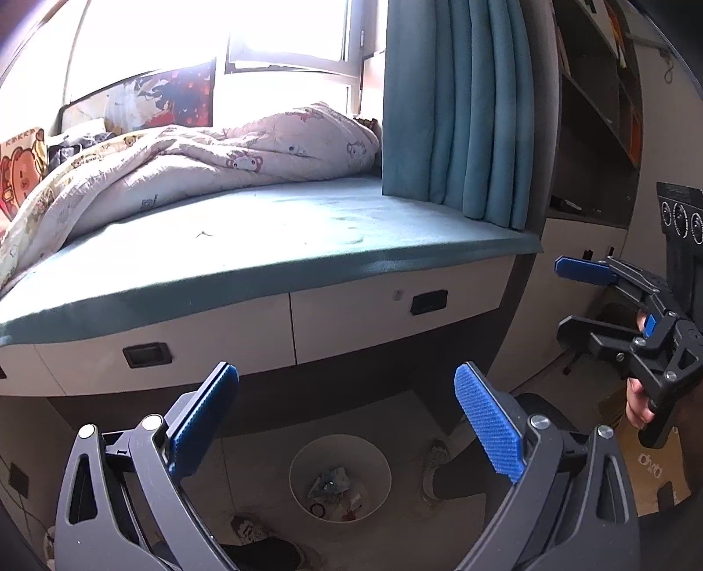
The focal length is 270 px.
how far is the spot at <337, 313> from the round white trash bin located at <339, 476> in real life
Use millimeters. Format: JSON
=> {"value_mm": 627}
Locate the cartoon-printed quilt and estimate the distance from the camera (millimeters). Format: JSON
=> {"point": [197, 167], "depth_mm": 584}
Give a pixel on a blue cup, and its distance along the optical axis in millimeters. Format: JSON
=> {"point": null, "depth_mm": null}
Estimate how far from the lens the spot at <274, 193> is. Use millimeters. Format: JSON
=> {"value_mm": 623}
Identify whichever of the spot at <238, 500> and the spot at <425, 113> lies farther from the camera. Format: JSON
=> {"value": "spot at <238, 500>"}
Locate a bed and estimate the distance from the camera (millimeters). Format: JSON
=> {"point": [263, 246], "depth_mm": 335}
